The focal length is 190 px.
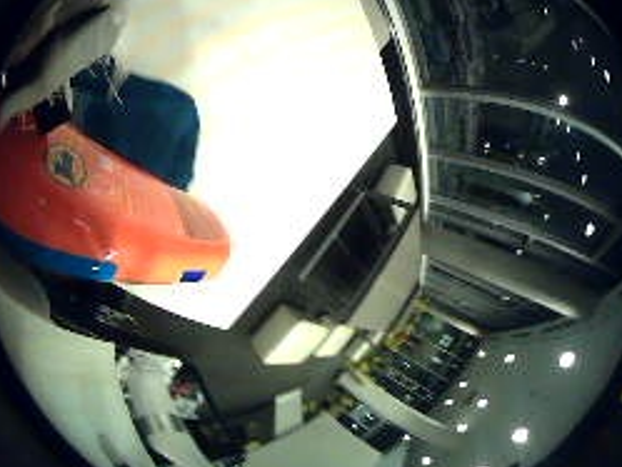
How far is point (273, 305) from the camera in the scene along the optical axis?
1585 millimetres

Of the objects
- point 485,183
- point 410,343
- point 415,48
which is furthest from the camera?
point 410,343

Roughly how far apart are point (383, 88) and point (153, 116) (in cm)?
70.2

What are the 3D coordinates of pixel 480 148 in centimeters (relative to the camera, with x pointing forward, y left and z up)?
(226.9, -293.2, 133.6)

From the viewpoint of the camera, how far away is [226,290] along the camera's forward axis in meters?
0.433

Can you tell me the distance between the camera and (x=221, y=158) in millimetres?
309

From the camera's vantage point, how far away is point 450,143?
254.4 centimetres

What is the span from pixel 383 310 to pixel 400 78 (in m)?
2.273

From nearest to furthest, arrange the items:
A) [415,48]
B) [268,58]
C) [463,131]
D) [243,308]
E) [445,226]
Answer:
[268,58], [243,308], [415,48], [463,131], [445,226]

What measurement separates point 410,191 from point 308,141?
2.028 m

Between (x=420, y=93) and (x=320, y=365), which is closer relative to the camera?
(x=420, y=93)

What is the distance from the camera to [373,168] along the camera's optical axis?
1.842m

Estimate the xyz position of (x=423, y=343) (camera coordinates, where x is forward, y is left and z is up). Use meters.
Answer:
(5.248, -3.635, -3.775)

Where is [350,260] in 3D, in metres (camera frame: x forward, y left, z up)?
(2.057, -0.437, -0.307)

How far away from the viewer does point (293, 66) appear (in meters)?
0.305

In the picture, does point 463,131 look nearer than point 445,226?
Yes

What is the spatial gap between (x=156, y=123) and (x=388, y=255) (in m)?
1.379

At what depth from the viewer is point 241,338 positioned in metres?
1.471

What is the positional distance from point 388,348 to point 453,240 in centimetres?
452.5

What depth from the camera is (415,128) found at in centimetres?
167.0

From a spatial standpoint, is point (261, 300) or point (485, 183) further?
point (485, 183)

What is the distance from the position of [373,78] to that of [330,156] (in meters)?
0.329

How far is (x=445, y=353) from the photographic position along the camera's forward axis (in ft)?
15.458
